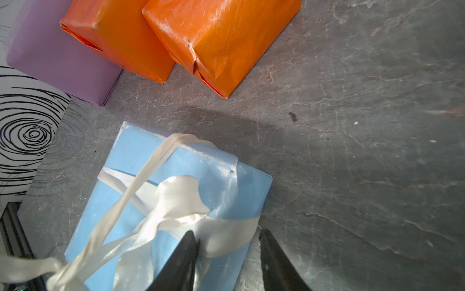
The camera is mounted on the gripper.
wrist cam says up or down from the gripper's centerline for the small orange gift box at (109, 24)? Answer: up
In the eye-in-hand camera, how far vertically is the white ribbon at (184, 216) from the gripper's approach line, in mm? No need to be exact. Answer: 13 up
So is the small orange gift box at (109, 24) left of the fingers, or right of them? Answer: left
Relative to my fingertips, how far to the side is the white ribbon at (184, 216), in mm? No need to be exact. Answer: 25 left
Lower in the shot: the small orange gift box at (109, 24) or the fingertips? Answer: the fingertips
